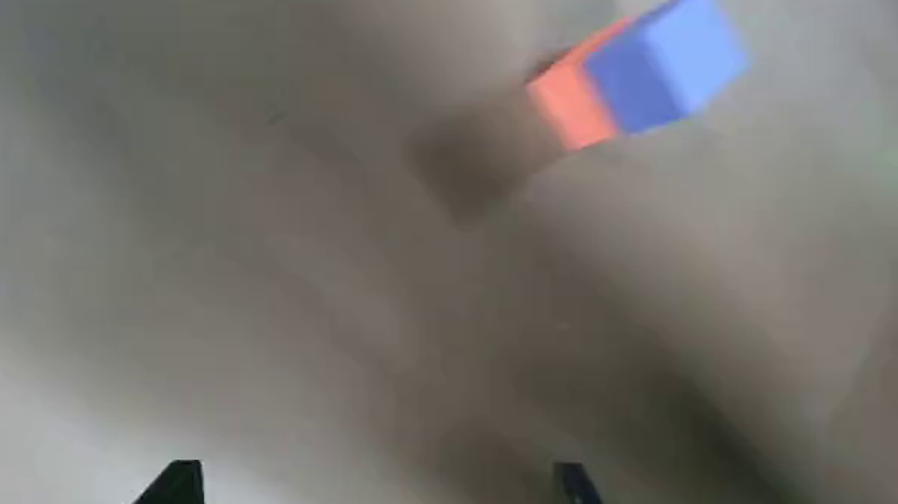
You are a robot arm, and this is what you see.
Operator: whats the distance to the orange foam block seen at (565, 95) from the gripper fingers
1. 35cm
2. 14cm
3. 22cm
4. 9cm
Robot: 1. 35cm
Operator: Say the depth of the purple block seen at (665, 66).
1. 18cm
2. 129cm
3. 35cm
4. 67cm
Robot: 3. 35cm
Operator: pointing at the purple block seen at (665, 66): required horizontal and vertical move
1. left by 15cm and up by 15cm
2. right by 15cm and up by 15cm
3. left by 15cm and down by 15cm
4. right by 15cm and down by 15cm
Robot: 2. right by 15cm and up by 15cm
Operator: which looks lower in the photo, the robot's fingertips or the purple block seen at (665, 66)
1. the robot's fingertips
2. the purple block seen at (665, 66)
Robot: 1. the robot's fingertips
